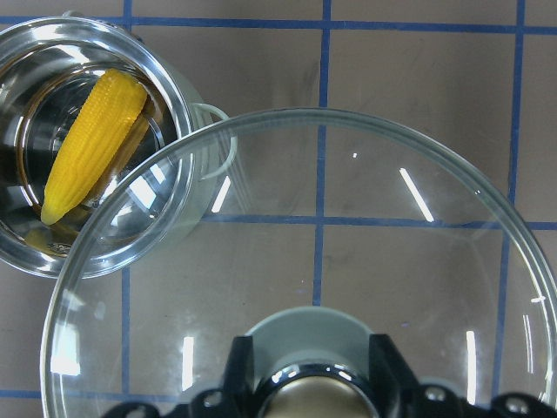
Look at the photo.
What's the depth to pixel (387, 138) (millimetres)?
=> Roughly 204mm.
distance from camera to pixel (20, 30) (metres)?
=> About 0.362m.
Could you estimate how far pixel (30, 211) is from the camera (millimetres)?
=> It's about 422mm away.
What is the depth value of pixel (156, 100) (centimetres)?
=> Pixel (156, 100) sits about 41.6cm away.
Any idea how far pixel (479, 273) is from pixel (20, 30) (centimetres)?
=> Just about 55.5cm.
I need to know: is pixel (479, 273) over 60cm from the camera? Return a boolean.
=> false
